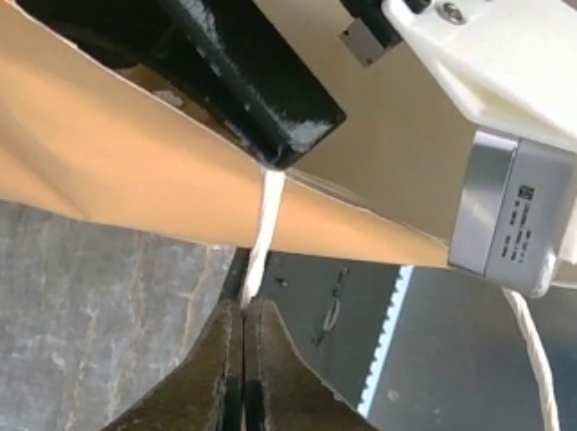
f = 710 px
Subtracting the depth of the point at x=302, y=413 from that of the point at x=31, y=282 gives 11.6in.
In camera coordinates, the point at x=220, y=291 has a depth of 17.9in.
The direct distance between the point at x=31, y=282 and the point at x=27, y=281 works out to 0.1in.
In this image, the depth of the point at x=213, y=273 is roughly 17.7in.
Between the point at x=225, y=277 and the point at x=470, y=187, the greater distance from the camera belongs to the point at x=225, y=277.
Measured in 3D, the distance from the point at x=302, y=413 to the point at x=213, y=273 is 14.5in.
